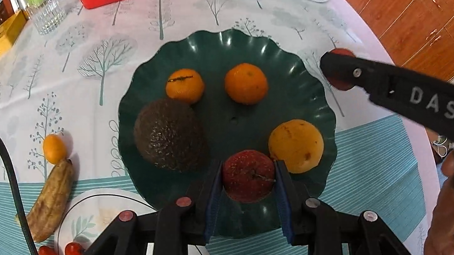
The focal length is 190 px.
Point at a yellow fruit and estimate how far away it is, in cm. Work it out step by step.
Location: (295, 145)
Endpoints: (275, 127), (319, 163)
Size in pixels = √((319 - 275)² + (163 - 127)²) = 57 px
Physical size ≈ 5.4 cm
Distance = focal length · physical size / size in pixels = 190 · 5.4 / 57 = 18.0 cm
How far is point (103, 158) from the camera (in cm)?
16.6
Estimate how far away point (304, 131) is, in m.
0.17
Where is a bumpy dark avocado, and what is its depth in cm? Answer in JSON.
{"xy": [169, 135], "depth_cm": 14.3}
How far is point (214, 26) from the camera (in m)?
0.28
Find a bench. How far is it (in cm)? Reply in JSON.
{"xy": [88, 35], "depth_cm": 22.2}
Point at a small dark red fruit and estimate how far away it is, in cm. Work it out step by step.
Location: (247, 175)
Endpoints: (248, 149), (248, 203)
Size in pixels = 203 - 149 = 54 px
Physical size ≈ 3.2 cm
Distance = focal length · physical size / size in pixels = 190 · 3.2 / 54 = 11.3 cm
